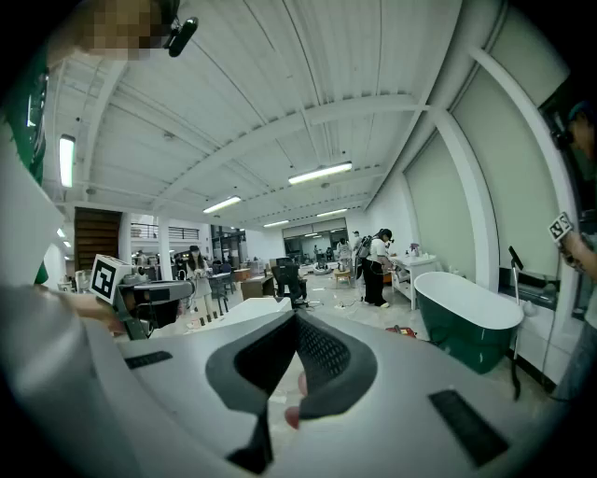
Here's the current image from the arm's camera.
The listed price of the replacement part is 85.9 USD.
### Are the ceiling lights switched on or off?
Switched on.

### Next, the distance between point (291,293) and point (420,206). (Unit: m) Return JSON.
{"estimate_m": 3.00}

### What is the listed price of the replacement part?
The listed price of the replacement part is 85.9 USD.

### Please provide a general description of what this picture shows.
The picture is a wide-angle view from a gripper in a large, bright indoor space with a white ceiling, where several people are standing among furniture and assorted equipment, with a bathtub on the right.

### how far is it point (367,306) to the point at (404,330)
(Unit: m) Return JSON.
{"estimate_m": 1.56}

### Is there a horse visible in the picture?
No, there is no horse visible in the picture.

